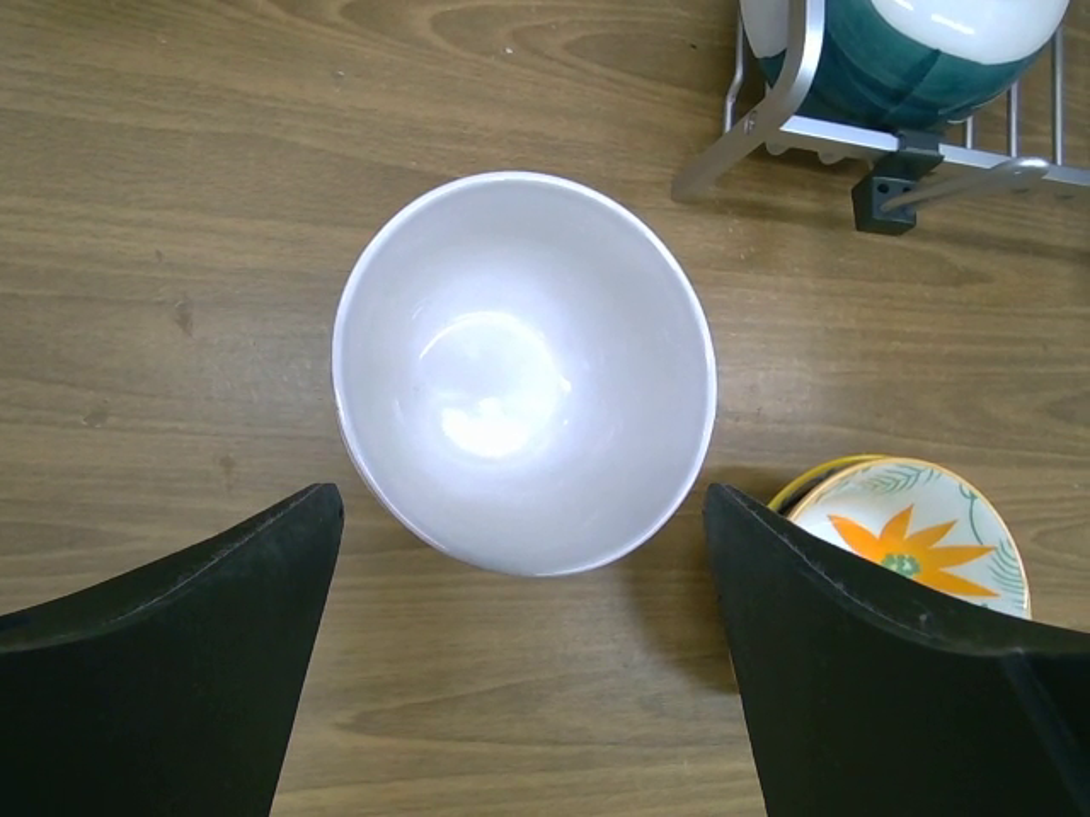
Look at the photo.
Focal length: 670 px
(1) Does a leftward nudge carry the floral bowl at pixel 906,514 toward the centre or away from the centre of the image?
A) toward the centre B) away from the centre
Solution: A) toward the centre
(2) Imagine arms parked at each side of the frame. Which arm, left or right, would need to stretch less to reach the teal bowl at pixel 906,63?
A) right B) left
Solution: A) right
